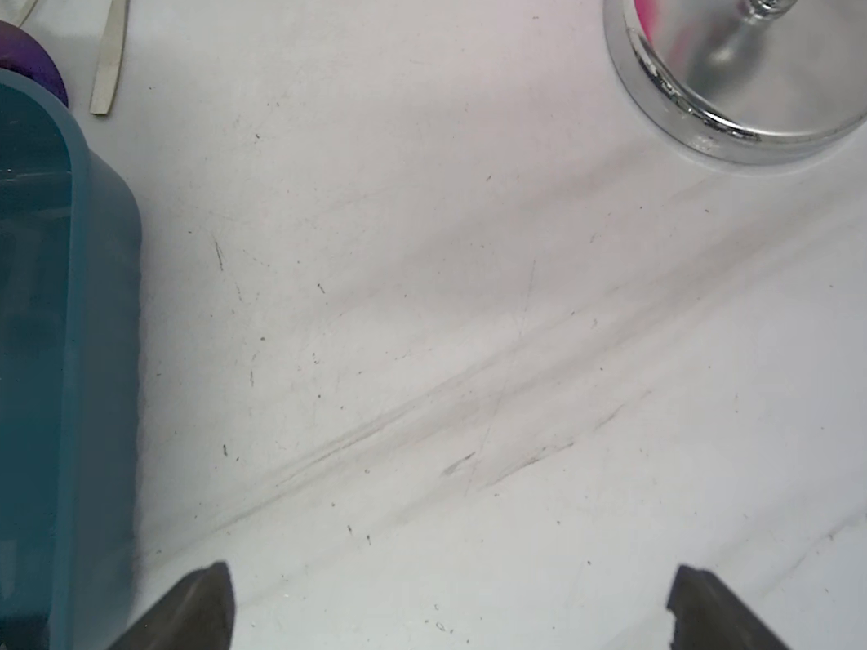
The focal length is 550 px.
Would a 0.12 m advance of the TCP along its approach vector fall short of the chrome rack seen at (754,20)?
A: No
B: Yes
B
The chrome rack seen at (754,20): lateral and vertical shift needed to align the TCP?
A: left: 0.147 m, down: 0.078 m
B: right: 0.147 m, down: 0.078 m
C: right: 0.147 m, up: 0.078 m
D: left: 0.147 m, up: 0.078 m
C
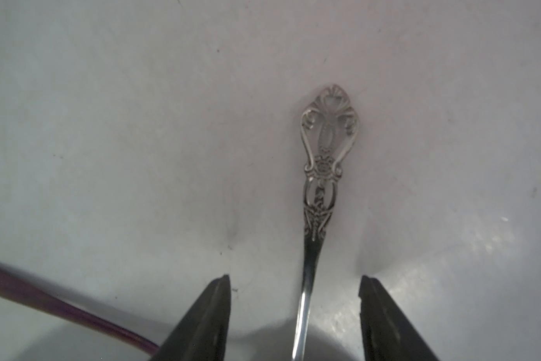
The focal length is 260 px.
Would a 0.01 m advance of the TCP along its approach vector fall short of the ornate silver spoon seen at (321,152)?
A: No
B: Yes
B
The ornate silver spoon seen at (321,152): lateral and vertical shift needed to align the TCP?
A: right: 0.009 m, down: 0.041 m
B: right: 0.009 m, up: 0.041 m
B
